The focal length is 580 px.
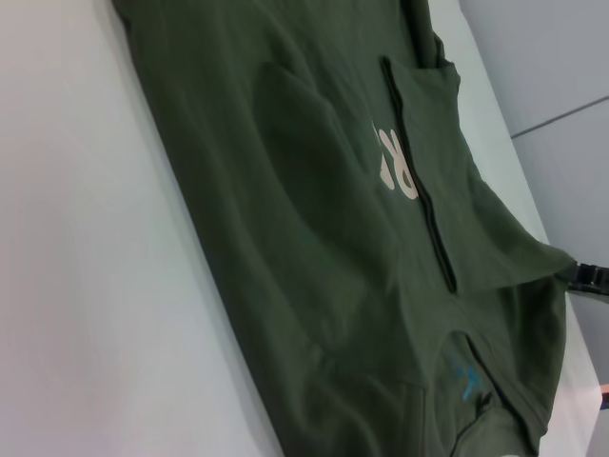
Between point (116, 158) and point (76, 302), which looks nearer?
point (76, 302)

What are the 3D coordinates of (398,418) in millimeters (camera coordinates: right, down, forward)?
(39, 72, 227)

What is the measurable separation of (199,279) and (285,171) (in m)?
0.069

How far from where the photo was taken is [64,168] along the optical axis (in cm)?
15.5

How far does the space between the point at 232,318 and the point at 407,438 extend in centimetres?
9.0

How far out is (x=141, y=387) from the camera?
15.1cm

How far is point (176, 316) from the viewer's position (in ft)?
0.559

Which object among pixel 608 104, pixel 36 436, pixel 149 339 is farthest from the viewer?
pixel 608 104

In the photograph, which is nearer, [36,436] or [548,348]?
[36,436]

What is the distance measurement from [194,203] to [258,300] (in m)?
0.039

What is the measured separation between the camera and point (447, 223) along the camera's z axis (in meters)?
0.419

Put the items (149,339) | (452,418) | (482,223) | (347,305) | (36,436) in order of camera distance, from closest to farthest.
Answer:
(36,436)
(149,339)
(347,305)
(452,418)
(482,223)

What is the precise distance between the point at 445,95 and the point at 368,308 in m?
0.314

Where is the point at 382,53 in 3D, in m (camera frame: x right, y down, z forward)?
(0.062, -0.133, 0.434)

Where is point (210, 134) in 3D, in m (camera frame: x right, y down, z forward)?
(-0.030, -0.034, 0.199)

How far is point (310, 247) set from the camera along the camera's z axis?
22.6cm

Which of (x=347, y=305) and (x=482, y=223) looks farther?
(x=482, y=223)

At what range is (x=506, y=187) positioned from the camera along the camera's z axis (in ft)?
2.307

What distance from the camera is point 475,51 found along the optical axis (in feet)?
2.824

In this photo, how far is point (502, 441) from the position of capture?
35.8 cm

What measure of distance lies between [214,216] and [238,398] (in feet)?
0.193

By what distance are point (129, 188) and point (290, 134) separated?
8.8cm

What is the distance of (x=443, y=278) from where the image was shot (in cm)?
37.7
